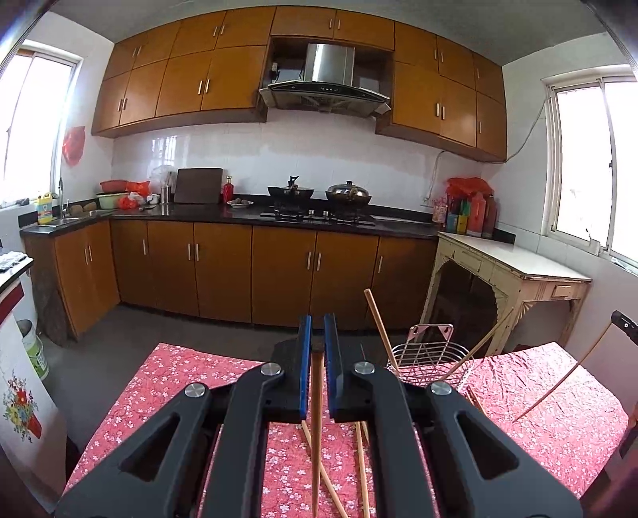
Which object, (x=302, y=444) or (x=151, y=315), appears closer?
(x=302, y=444)

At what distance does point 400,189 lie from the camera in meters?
1.905

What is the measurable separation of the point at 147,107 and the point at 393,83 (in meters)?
1.799

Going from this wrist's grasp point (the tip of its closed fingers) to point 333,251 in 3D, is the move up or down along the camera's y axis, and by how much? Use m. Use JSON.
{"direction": "up", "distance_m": 0.081}

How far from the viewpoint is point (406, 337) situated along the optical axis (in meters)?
1.619

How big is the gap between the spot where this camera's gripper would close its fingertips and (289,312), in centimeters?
146.5

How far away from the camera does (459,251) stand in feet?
3.833

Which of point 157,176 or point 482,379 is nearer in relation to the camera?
point 482,379

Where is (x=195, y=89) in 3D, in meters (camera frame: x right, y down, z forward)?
(-0.855, -1.180, 1.250)

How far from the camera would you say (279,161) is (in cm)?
179.2

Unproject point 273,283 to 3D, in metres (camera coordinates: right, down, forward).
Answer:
(-0.273, 0.146, 1.481)

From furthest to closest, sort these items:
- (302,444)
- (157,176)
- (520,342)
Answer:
(157,176) → (520,342) → (302,444)

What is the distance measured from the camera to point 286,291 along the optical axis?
1503 mm

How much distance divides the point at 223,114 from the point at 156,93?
612mm

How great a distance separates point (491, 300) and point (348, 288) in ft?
3.108

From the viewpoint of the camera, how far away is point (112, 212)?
1335 millimetres

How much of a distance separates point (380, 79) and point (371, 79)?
84 millimetres

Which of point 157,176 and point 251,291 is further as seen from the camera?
point 157,176

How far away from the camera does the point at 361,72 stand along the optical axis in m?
1.594

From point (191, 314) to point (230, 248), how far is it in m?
0.593

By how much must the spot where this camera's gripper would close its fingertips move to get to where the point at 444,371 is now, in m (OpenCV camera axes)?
(0.281, 0.218, 0.328)

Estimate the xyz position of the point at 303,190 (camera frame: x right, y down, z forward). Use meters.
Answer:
(-0.094, -0.432, 1.513)

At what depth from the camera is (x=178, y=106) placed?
4.190 ft

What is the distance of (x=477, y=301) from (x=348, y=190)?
107.5 cm

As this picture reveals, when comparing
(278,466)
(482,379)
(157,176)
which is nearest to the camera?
(278,466)

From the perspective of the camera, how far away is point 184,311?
1520 millimetres

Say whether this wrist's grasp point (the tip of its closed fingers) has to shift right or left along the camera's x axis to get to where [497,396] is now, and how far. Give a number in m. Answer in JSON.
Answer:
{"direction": "right", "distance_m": 0.385}
